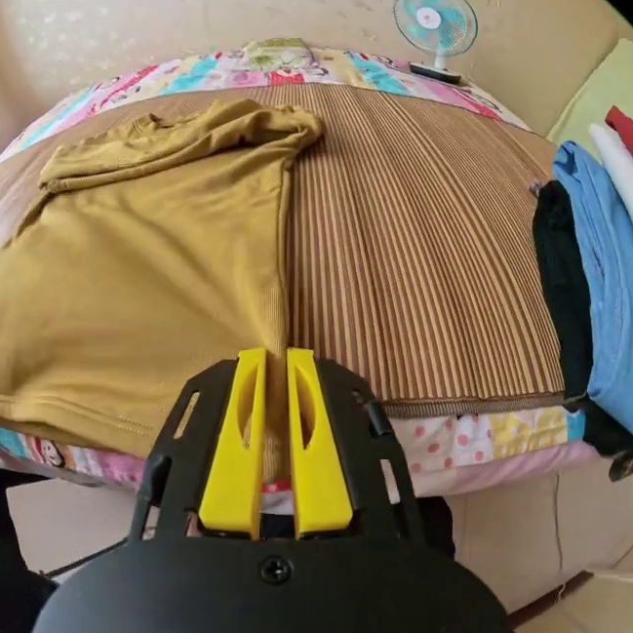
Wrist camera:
Which has more distance from the camera: pixel (x=481, y=205) or pixel (x=313, y=264)? Return JSON. -> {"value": "pixel (x=481, y=205)"}
Checking: how far is pixel (x=468, y=209) from my camera right now in mm? Return JSON. -> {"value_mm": 338}
Tell me the distance between pixel (x=361, y=177) and pixel (x=501, y=418). Use mm. Return JSON. -> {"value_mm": 326}
